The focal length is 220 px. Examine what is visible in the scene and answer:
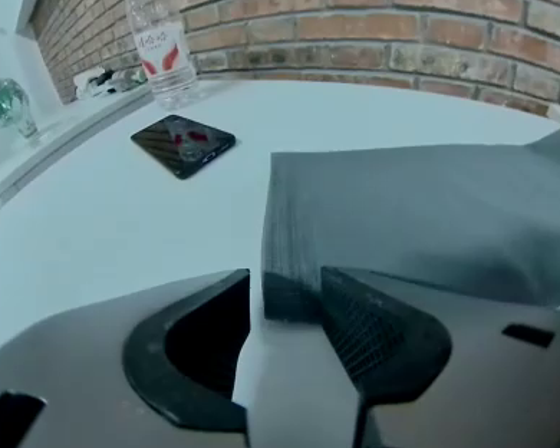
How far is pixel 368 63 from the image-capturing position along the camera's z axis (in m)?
0.316

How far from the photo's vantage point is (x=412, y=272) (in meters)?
0.116

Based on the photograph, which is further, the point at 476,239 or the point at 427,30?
the point at 427,30

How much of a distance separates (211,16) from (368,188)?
1.774 feet

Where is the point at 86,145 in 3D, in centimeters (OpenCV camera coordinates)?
(-35.9, -12.2, 30.3)

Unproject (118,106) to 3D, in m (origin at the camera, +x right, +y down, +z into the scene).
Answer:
(-0.450, -0.294, 0.450)

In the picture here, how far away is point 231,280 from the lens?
0.294ft

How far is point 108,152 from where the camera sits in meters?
0.265

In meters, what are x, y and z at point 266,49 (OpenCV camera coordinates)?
(-0.031, -0.374, 0.368)

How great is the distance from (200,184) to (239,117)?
0.141 metres

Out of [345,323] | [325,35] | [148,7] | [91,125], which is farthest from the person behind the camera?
[91,125]

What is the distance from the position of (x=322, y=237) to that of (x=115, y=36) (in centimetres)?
96.8

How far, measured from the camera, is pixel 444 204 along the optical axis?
0.130m

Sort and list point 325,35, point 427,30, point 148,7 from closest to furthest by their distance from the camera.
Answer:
1. point 148,7
2. point 427,30
3. point 325,35

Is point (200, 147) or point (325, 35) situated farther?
point (325, 35)

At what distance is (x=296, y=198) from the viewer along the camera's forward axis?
0.470 ft

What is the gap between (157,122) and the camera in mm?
279

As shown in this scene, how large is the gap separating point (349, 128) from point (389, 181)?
0.356 feet

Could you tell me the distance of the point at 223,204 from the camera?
0.558ft

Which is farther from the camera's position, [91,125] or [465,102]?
[91,125]

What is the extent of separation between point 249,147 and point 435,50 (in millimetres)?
373

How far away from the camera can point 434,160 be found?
163 millimetres

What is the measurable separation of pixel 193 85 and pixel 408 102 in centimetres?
36.6
